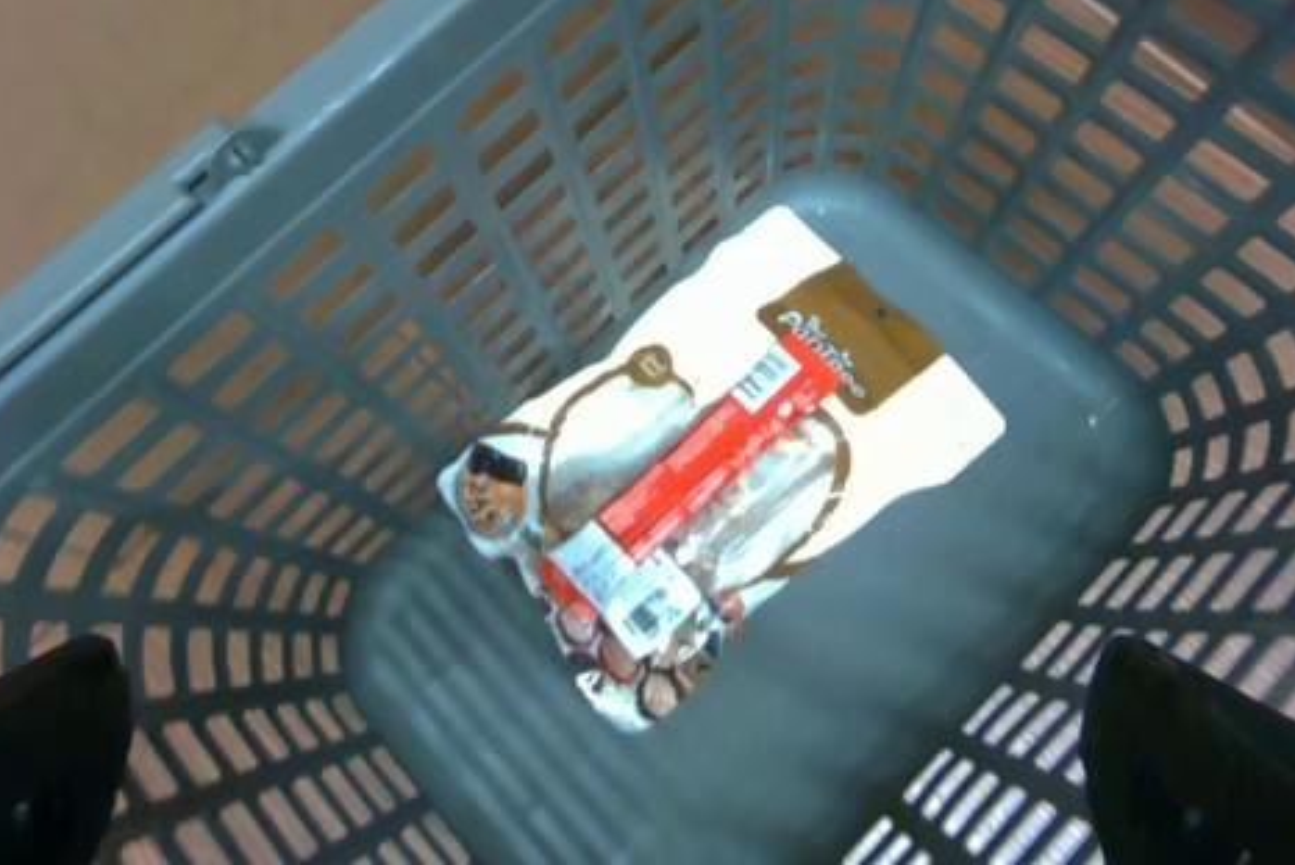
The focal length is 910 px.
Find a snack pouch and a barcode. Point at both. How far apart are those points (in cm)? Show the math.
Snack pouch: pixel (660, 488), depth ≈ 39.1 cm
Barcode: pixel (776, 365), depth ≈ 41.2 cm
Gap in the image plane ≈ 7.6 cm
Depth gap = 41.2 - 39.1 = 2.1 cm
Total distance = √(gap in the image plane² + depth gap²) = √(7.6² + 2.1²) = 7.9 cm
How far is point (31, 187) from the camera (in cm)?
30.5
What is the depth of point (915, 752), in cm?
37.6
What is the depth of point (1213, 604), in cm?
28.8
